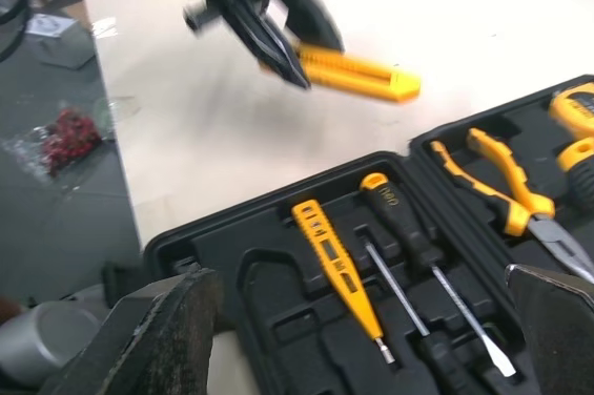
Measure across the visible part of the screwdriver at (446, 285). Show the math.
Real span ≈ 15.8 cm
Endpoints: (368, 174), (510, 375)
Apparent span = √((510 - 368)² + (375 - 174)²) = 246 px
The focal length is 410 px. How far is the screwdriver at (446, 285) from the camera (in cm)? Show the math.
Distance from the camera = focal length × real span / apparent span = 410 × 15.8 / 246 = 26.3 cm
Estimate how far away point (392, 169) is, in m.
0.30
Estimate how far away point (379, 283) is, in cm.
26.1
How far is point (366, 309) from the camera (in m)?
0.25
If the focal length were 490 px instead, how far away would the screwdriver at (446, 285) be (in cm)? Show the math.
Distance from the camera = focal length × real span / apparent span = 490 × 15.8 / 246 = 31.5 cm
